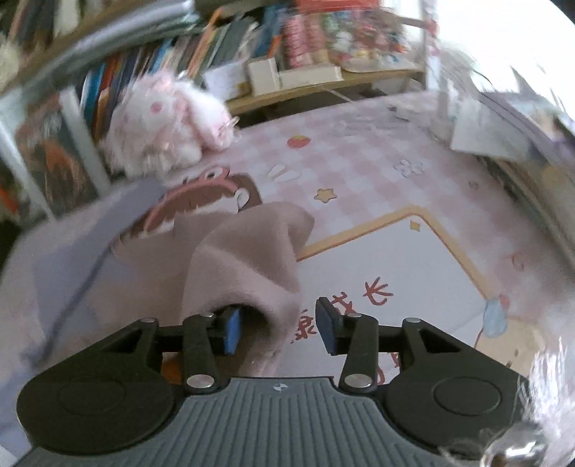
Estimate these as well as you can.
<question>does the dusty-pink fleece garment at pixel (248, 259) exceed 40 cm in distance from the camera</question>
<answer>No</answer>
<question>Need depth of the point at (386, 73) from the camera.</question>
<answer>~47.7 cm</answer>
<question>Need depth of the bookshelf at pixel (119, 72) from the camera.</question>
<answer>~39.3 cm</answer>
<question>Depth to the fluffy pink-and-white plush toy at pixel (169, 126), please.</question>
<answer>~36.8 cm</answer>
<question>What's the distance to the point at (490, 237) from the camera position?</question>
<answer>~22.7 cm</answer>
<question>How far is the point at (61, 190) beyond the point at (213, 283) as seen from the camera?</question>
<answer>~25.8 cm</answer>
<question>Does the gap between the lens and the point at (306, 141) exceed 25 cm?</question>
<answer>Yes</answer>
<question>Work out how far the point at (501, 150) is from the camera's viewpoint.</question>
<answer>~23.4 cm</answer>
